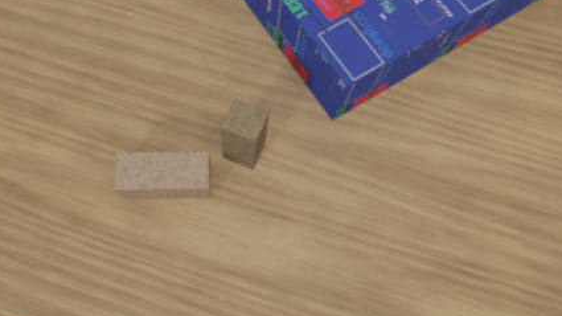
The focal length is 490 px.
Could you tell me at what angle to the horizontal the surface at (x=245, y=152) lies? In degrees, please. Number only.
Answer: 90
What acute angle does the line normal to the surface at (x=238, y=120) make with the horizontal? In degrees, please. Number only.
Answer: 90
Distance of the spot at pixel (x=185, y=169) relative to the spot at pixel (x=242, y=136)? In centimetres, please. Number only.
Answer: 5.4
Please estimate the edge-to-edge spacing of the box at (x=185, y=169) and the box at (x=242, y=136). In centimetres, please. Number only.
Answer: 1.1
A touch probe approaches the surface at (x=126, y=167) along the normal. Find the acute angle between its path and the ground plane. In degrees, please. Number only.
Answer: 90
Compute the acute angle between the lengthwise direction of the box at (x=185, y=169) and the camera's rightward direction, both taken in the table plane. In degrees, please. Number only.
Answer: 3
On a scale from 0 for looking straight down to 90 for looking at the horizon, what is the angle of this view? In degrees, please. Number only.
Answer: 21
